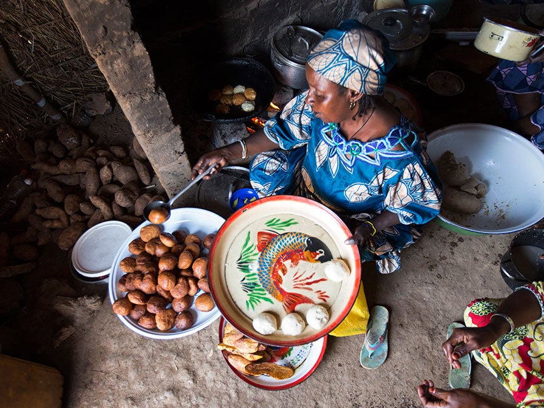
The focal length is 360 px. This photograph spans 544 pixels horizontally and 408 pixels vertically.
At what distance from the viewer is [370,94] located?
57.8 inches

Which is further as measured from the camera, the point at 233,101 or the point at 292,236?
the point at 233,101

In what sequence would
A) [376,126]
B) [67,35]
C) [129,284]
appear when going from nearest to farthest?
[376,126], [129,284], [67,35]

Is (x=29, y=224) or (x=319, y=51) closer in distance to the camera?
(x=319, y=51)

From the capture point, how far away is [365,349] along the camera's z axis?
2384 millimetres

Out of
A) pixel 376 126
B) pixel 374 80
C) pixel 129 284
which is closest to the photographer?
pixel 374 80

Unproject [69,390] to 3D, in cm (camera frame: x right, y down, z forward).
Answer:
(-127, 117, 228)

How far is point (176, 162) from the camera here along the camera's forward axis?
2.47 m

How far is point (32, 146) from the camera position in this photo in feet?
10.1

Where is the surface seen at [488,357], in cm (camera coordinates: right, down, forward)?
(122, 86, 199)

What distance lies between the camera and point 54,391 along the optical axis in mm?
2150

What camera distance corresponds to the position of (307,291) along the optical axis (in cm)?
181

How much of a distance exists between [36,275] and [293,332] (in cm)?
207

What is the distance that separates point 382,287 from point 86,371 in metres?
2.09

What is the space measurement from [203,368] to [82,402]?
2.47 ft

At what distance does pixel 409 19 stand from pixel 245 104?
162 cm

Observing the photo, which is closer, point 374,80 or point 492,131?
point 374,80

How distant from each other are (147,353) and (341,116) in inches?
77.0

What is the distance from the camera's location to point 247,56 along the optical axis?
3.19m

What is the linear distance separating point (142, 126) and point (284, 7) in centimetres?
185

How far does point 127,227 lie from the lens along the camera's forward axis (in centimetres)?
268

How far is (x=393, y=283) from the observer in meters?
2.67

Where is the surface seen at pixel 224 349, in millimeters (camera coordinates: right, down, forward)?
(-290, 898, 2219)
